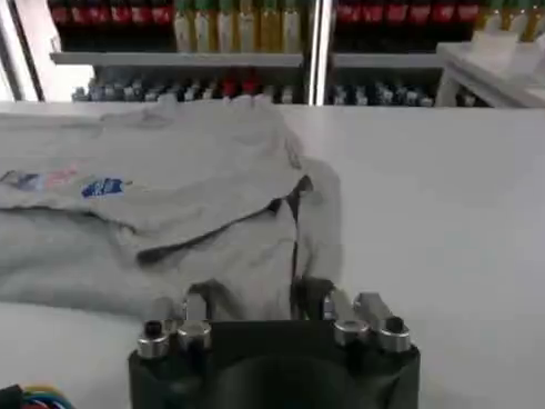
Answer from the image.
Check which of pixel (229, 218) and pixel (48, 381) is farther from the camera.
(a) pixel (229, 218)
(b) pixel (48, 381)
(a)
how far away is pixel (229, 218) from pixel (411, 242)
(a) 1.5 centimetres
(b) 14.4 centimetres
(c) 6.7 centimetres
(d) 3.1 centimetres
(b)
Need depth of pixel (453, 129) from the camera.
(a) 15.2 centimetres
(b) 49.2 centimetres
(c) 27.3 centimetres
(b)
